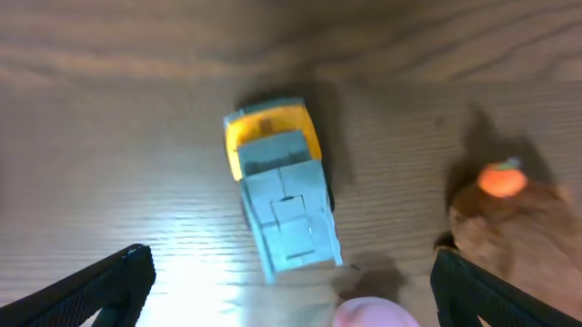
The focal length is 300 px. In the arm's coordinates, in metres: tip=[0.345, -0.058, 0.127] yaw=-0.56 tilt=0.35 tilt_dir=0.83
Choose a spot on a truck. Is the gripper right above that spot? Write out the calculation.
Truck: at (280, 186)
Going straight down, the gripper lands at: (280, 217)
Error right in the image ≈ 0.000 m
Error up in the image ≈ 0.017 m
Image right, in the arm's axes = (cos(yaw), sin(yaw)) = (cos(-0.56), sin(-0.56)) = (0.847, -0.531)
Image up, in the arm's axes = (-sin(yaw), cos(yaw)) = (0.531, 0.847)
Move = error right × image right + error up × image up = 0.000 × (0.847, -0.531) + 0.017 × (0.531, 0.847) = (0.009, 0.014) m
Goal = tip + move = (0.345, -0.058) + (0.009, 0.014) = (0.354, -0.044) m
Length of the move = √(0.009² + 0.014²) = 0.017 m
Lined up (within 0.02 m)? 0.017 < 0.02, so yes
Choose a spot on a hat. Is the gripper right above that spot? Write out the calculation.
Hat: at (373, 313)
Going straight down, the gripper lands at: (280, 217)
Error right in the image ≈ 0.077 m
Error up in the image ≈ -0.096 m
Image right, in the arm's axes = (cos(yaw), sin(yaw)) = (cos(-0.56), sin(-0.56)) = (0.847, -0.531)
Image up, in the arm's axes = (-sin(yaw), cos(yaw)) = (0.531, 0.847)
Move = error right × image right + error up × image up = 0.077 × (0.847, -0.531) + (-0.096) × (0.531, 0.847) = (0.014, -0.122) m
Goal = tip + move = (0.345, -0.058) + (0.014, -0.122) = (0.359, -0.180) m
Length of the move = √(0.014² + (-0.122)²) = 0.123 m
Lined up (within 0.02 m)? 0.123 ≥ 0.02, so no
